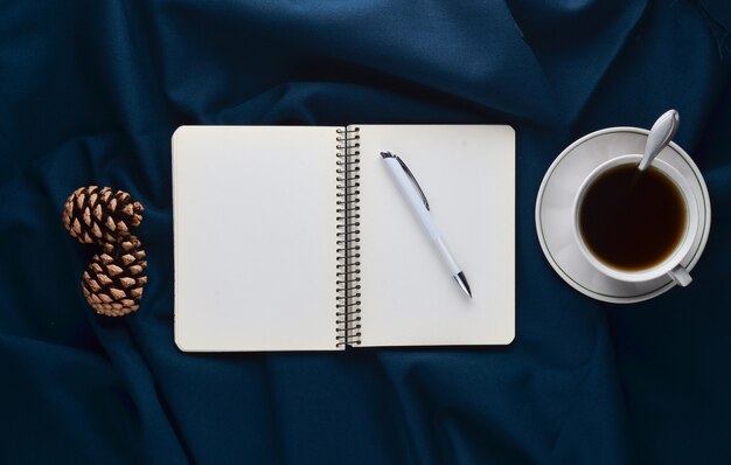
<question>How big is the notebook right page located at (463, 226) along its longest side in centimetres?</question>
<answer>18.5 centimeters</answer>
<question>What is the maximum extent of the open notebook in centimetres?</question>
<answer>28.6 centimeters</answer>
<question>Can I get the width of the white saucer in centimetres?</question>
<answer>14.2 centimeters</answer>
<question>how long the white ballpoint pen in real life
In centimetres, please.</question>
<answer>13.9 centimeters</answer>
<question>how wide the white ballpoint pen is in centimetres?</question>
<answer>1.2 centimeters</answer>
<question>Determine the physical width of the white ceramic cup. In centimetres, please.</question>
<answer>9.7 centimeters</answer>
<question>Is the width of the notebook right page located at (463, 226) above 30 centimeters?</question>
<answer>No</answer>
